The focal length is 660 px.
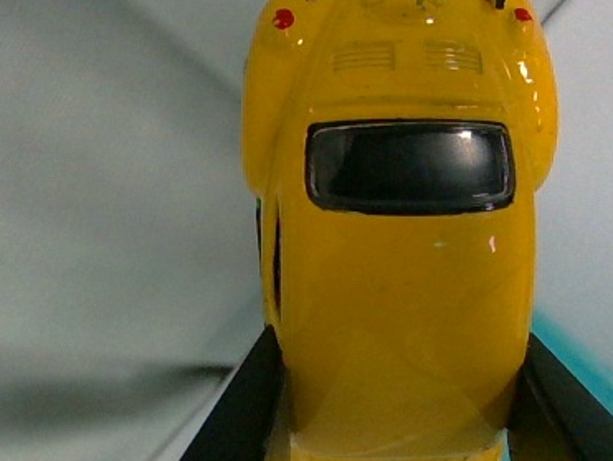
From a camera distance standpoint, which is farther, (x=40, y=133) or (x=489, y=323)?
(x=40, y=133)

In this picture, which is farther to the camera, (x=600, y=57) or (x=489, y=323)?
(x=600, y=57)

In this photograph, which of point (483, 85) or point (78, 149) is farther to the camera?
point (78, 149)

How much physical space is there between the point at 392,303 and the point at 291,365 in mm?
16

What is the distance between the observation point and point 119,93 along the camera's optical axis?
0.201 m

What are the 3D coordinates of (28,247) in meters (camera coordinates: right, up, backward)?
(-0.088, -0.005, -0.211)

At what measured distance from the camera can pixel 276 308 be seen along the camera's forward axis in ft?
0.294

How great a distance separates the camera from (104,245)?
239mm

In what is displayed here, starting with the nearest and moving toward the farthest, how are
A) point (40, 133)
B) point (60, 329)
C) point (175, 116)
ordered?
point (40, 133) → point (175, 116) → point (60, 329)

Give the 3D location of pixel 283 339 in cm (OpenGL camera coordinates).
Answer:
(-0.3, -1.4, -8.7)

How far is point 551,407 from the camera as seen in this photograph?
0.255ft

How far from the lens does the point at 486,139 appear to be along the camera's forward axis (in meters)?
0.081

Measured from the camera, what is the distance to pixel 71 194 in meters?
0.210

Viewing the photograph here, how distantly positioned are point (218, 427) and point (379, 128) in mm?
40

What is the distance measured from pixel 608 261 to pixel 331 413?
0.296 meters

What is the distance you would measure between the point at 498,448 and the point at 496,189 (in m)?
0.039

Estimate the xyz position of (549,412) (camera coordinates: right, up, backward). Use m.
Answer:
(0.029, -0.021, -0.078)

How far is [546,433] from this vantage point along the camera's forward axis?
78 mm

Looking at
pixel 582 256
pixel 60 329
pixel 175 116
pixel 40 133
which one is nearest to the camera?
pixel 40 133

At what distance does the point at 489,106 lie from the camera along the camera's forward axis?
8.1cm

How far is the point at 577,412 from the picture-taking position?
0.077m

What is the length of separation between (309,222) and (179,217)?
18.8 cm
